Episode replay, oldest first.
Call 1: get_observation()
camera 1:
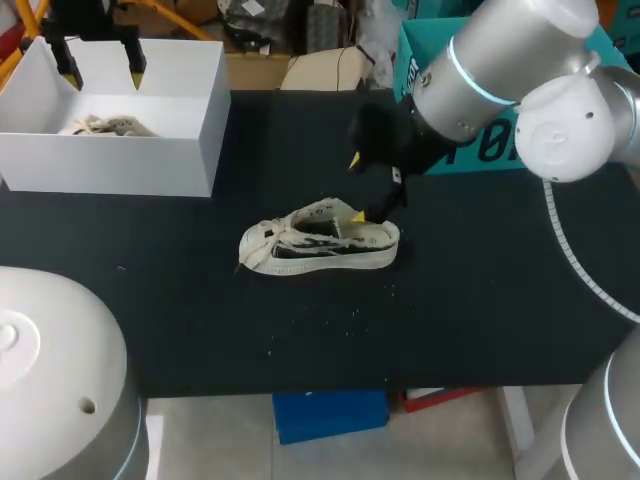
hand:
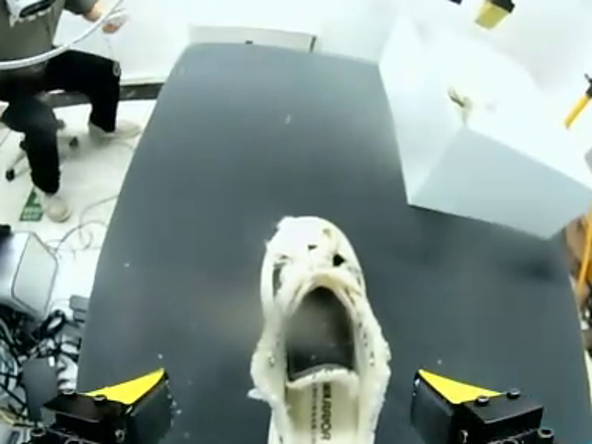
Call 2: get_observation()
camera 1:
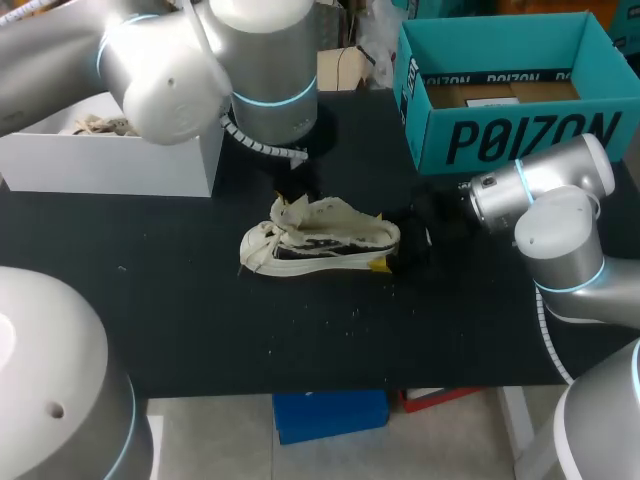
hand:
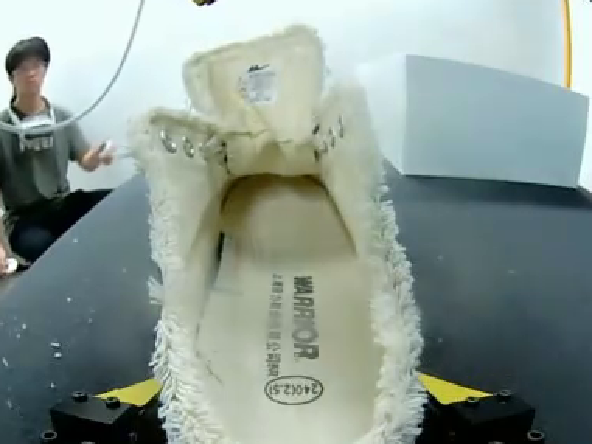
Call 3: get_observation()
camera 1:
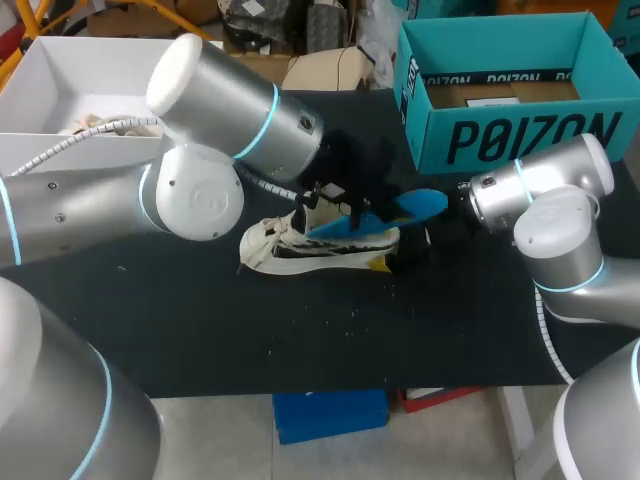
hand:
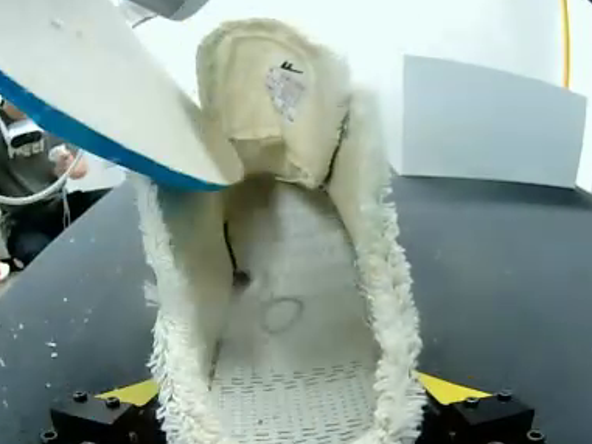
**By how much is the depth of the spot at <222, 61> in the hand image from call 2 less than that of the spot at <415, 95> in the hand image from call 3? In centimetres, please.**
15.6

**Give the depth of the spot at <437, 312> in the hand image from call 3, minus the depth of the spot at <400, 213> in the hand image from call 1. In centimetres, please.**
-25.8

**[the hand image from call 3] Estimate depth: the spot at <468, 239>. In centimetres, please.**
21.7

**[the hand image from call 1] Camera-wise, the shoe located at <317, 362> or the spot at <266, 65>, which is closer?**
shoe located at <317, 362>

